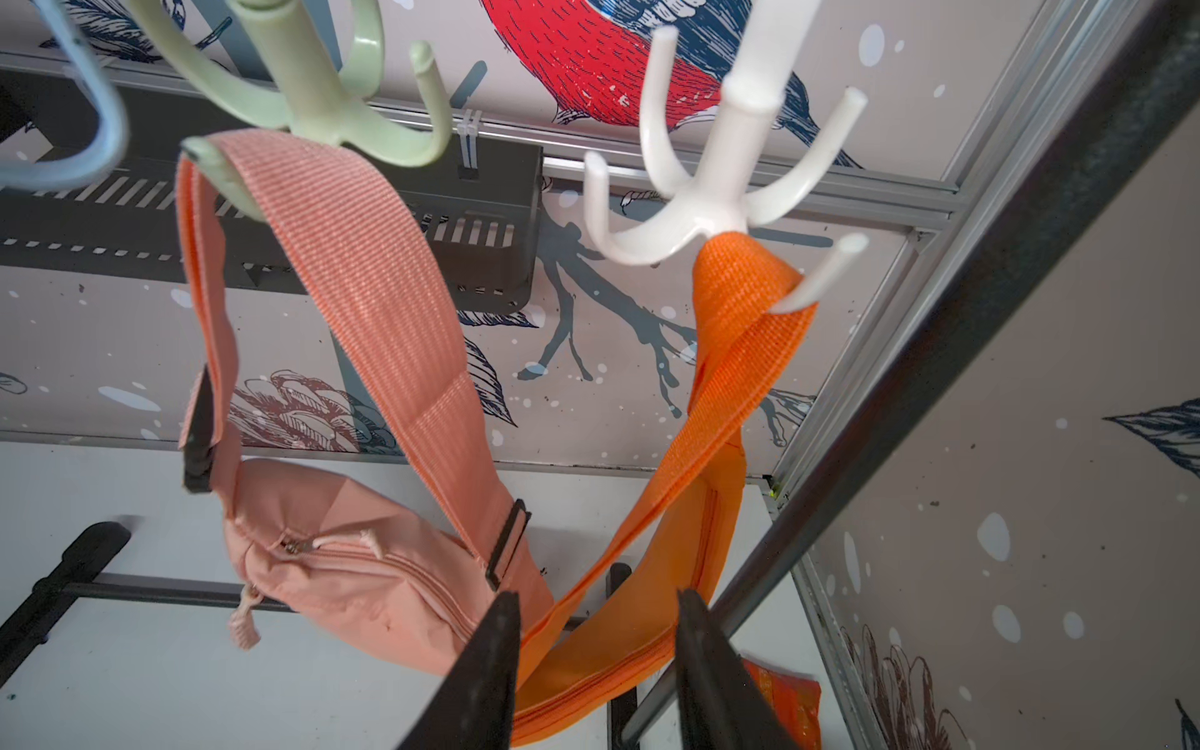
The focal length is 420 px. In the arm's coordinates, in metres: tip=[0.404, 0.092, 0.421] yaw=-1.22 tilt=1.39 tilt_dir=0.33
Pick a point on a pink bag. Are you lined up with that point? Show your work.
Pink bag: at (335, 550)
Going straight down, the gripper lands: below the image
Error right in the image ~ -0.155 m
Error up in the image ~ 0.108 m
Image right, in the arm's axes = (cos(yaw), sin(yaw)) = (cos(-1.22), sin(-1.22)) = (0.344, -0.939)
Image up, in the arm's axes = (-sin(yaw), cos(yaw)) = (0.939, 0.344)
Move = error right * image right + error up * image up = -0.155 * (0.344, -0.939) + 0.108 * (0.939, 0.344) = (0.048, 0.183) m
New position = tip + move = (0.404, 0.092) + (0.048, 0.183) = (0.452, 0.275) m
Length of the move = sqrt(0.048**2 + 0.183**2) = 0.189 m
Lined up (within 0.02 m)? 0.189 >= 0.02, so no
